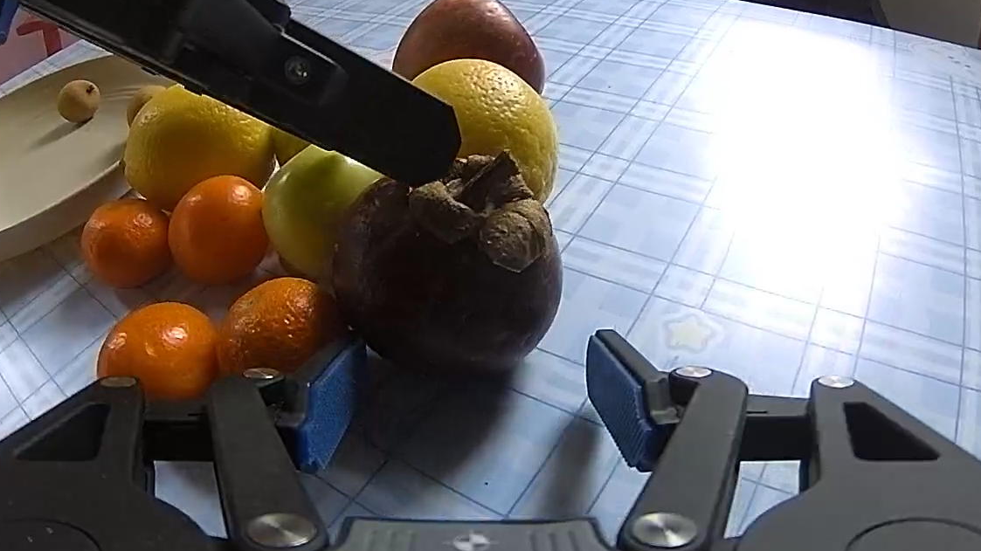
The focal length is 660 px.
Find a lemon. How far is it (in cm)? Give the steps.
Pixel: (502, 113)
Opposite edges: (418, 76), (557, 153)
Apparent size = sqrt((557 - 418)^2 + (153 - 76)^2) = 159 px
Real size ≈ 5.5 cm
Distance = focal length * real size / apparent size = 660 * 5.5 / 159 = 22.8 cm
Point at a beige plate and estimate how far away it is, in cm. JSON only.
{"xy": [17, 175], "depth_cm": 31.5}
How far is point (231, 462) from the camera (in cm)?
7.0
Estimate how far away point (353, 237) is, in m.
0.165
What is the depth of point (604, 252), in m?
0.222
